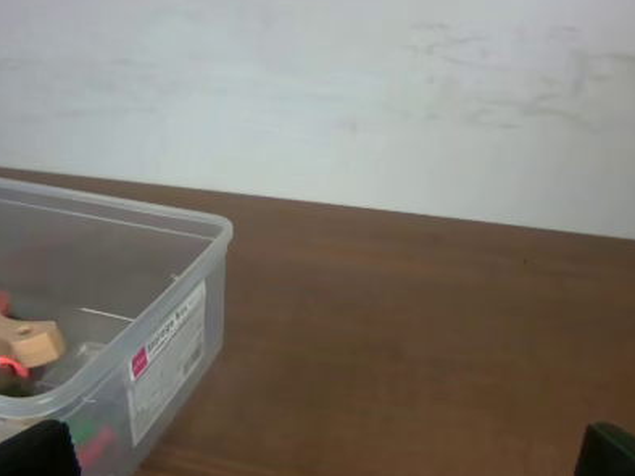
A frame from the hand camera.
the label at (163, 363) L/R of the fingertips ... left
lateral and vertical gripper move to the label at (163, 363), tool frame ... 0.09 meters left, 0.10 meters down
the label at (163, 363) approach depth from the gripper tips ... 0.17 meters
